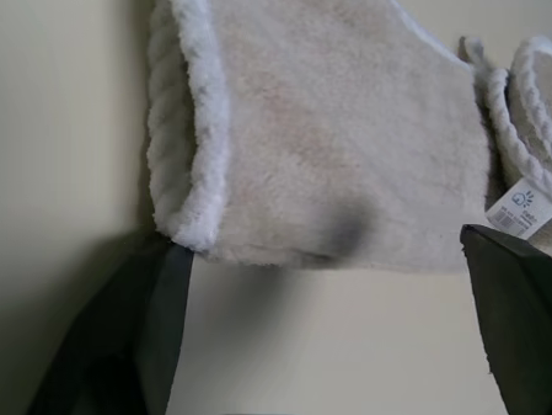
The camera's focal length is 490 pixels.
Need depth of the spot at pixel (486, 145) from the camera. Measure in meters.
0.277
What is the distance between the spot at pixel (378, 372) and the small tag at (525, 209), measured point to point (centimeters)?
14.3
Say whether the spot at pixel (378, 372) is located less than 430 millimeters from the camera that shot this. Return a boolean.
true
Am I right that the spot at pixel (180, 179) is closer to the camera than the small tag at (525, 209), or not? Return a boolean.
true
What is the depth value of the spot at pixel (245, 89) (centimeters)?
13.9
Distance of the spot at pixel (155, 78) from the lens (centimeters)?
12.8
